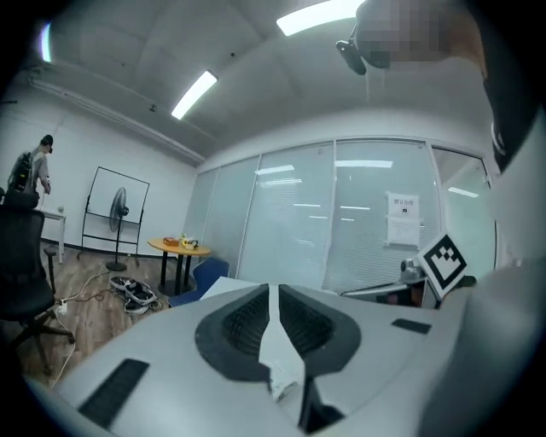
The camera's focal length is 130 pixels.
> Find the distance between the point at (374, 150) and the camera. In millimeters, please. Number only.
1110
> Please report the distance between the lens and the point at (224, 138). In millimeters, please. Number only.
2865
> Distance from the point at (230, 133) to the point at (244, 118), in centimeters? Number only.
50.6
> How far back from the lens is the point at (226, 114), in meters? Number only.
2.540
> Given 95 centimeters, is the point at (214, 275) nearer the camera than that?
No.
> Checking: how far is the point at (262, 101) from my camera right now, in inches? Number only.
84.4
